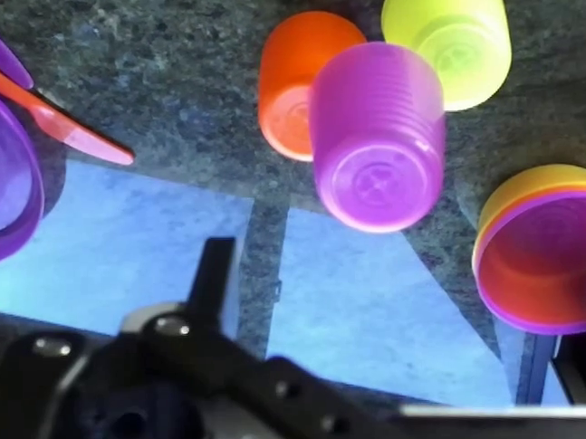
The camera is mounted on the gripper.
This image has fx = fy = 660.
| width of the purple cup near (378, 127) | 0.06 meters |
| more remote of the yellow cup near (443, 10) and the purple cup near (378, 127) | The yellow cup |
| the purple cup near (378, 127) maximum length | 0.09 meters |
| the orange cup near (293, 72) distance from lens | 0.37 meters |
